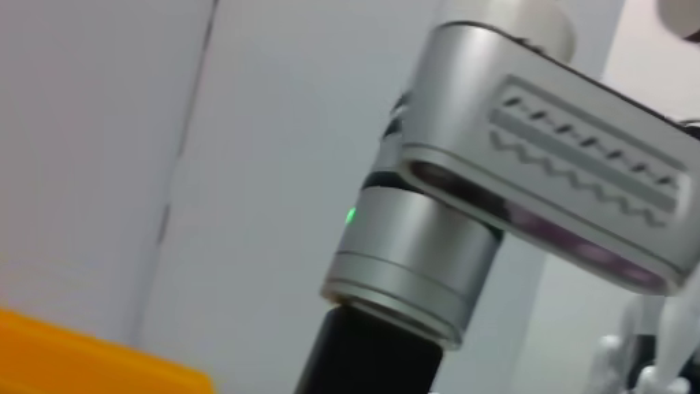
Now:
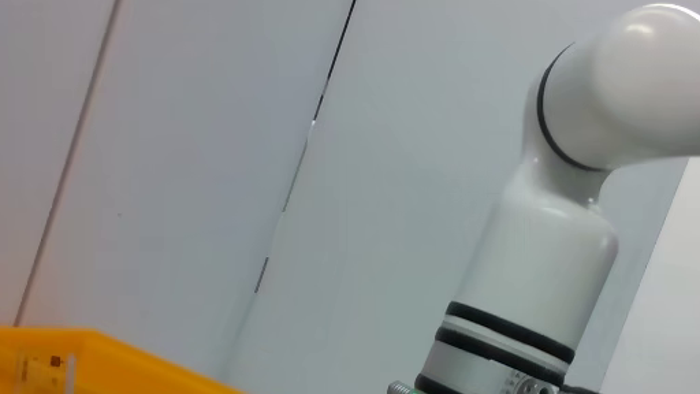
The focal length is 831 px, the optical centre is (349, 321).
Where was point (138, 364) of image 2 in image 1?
[27, 334]
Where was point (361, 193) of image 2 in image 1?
[265, 128]
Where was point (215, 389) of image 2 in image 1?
[118, 354]
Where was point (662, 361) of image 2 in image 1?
[579, 282]
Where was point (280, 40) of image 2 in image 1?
out of view
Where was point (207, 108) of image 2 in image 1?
[79, 38]
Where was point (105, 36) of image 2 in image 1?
out of view
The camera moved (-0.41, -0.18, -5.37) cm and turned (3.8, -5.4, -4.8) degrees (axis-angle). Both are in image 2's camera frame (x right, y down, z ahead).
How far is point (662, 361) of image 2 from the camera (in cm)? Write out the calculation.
In image 1: (579, 282)
Lens distortion: small
With the camera's turn undone = (579, 282) rotated by (-3.8, 5.4, 4.8) degrees = (666, 360)
Parallax in x = 666 - 662 = 4 px, too small to triangulate
Depth ≈ 272.5 cm
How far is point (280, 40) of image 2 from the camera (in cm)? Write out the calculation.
In image 1: out of view, so can't triangulate
Depth ≈ 81.9 cm
